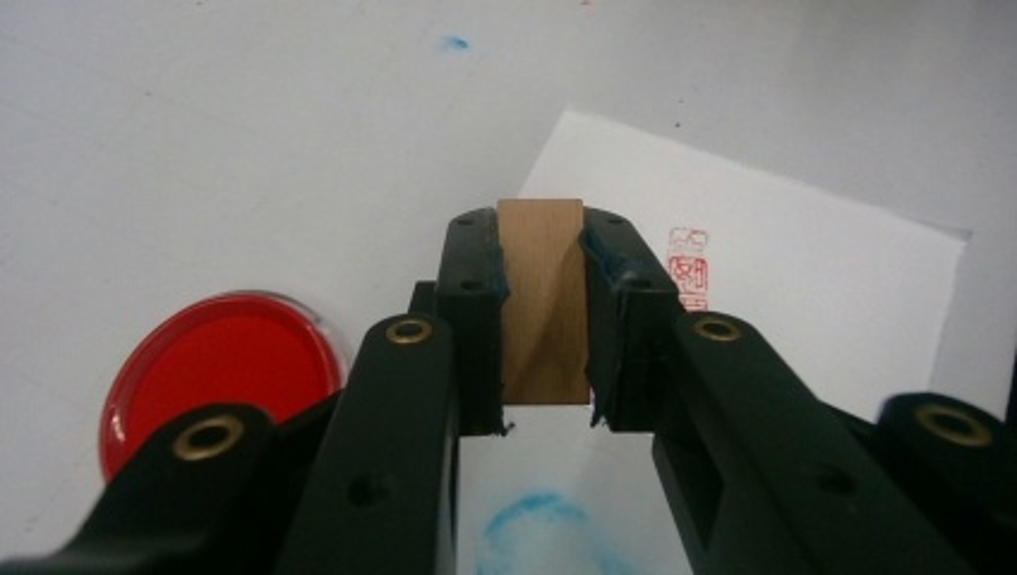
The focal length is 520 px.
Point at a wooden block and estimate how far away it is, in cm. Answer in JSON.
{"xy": [545, 353], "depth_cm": 10.1}
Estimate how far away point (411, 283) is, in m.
0.187
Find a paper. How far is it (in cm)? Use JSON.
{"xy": [785, 257], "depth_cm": 17.9}
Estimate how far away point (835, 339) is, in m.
0.168
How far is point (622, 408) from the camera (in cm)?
8.7
